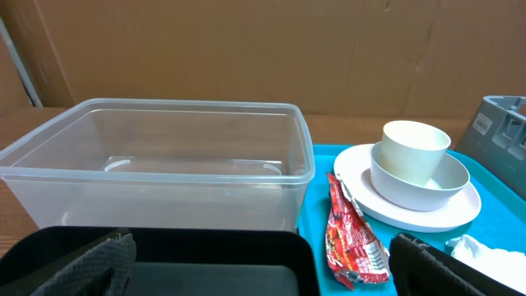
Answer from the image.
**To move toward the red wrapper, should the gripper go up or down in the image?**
down

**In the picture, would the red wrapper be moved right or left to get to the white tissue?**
right

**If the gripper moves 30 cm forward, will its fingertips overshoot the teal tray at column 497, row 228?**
Yes.

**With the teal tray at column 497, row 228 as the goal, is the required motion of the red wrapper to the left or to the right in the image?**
right

